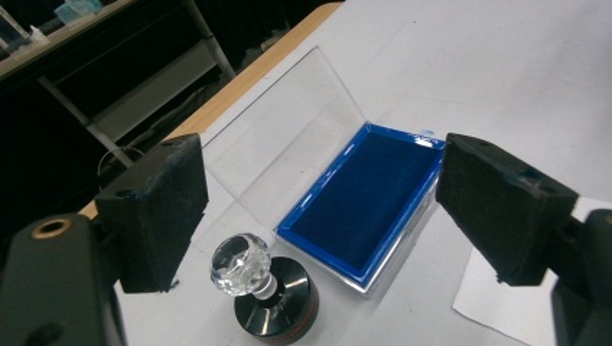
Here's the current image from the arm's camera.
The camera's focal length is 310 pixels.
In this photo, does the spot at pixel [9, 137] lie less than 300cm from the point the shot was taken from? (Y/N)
Y

